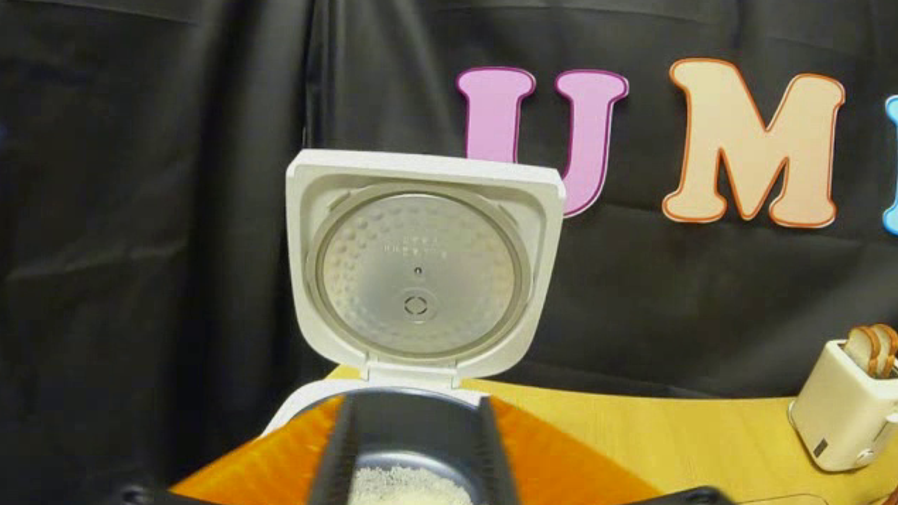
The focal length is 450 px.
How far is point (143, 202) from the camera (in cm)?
53.9
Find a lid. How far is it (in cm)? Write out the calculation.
Location: (422, 232)
Endpoints: (289, 261), (549, 279)
Span in pixels = sqrt((549 - 289)^2 + (279 - 261)^2) = 261 px
Physical span ≈ 23.1 cm
Distance = focal length * physical span / span in pixels = 450 * 23.1 / 261 = 39.8 cm
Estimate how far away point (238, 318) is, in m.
0.727
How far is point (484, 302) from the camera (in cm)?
39.3
